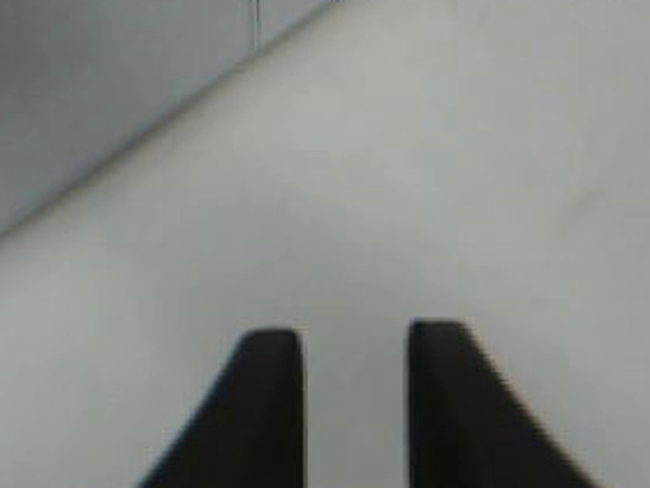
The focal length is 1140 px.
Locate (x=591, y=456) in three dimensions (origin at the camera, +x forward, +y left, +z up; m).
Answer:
(0.285, -0.064, -0.051)

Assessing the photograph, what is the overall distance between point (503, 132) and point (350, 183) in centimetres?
4.6

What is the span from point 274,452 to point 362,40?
241mm

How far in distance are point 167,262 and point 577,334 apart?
10.7 cm

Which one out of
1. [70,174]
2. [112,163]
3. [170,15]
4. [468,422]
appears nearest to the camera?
[468,422]

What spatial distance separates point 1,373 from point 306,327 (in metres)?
0.075

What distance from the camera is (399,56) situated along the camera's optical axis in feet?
1.058

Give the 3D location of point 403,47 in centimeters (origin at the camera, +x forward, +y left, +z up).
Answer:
(32.4, -2.3, 5.6)

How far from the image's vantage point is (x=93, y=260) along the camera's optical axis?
299 millimetres

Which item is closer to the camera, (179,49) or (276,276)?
(179,49)

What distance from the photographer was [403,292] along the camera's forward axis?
29.8 centimetres

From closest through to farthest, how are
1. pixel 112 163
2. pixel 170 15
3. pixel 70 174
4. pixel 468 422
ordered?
pixel 468 422
pixel 170 15
pixel 70 174
pixel 112 163

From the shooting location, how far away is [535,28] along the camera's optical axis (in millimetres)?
328

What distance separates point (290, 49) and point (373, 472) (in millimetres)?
118

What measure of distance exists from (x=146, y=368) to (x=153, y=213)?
0.041m

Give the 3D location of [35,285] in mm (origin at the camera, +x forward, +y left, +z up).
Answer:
(296, 73, -10)

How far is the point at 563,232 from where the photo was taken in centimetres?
30.5

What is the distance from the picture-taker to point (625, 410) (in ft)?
0.949

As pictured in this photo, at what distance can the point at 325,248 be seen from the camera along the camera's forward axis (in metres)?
0.301

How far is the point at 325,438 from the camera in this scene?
11.21 inches

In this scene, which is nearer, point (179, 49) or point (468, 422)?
point (468, 422)

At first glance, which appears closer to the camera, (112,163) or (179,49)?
(179,49)

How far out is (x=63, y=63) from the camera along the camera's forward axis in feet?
0.794
